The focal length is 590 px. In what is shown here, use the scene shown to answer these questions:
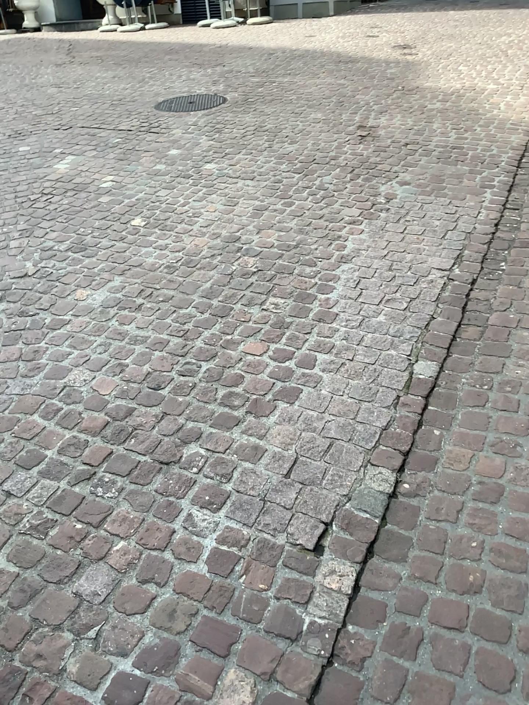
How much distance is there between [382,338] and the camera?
2.44 m

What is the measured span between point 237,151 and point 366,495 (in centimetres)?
349

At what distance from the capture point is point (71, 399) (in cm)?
225

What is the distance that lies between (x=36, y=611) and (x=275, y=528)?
2.20 ft

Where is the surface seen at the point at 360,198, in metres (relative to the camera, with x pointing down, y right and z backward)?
(-0.91, 0.61, -3.65)

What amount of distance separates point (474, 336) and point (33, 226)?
2743 mm

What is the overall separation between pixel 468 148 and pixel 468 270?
1882mm

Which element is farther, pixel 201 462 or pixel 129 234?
pixel 129 234

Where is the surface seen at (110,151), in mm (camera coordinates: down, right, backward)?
(-1620, -1282, -4910)

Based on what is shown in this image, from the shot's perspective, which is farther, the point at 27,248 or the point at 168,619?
the point at 27,248

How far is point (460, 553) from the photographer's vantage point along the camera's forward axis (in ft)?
5.14

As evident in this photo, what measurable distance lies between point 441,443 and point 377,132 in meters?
3.52

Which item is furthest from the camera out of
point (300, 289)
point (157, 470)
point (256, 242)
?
point (256, 242)

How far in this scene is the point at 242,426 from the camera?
2.05 metres

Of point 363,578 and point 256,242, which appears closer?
point 363,578

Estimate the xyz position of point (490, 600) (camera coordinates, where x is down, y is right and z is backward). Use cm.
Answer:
(63, 56, -145)

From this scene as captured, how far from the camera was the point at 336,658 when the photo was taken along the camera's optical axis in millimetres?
1385

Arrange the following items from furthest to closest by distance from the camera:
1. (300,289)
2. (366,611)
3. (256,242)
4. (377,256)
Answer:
(256,242), (377,256), (300,289), (366,611)

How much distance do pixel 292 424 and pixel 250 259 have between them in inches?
50.2

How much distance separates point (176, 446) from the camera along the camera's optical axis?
6.54ft

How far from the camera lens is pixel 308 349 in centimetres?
241

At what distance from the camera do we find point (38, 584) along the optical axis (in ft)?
5.25

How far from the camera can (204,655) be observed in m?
1.40
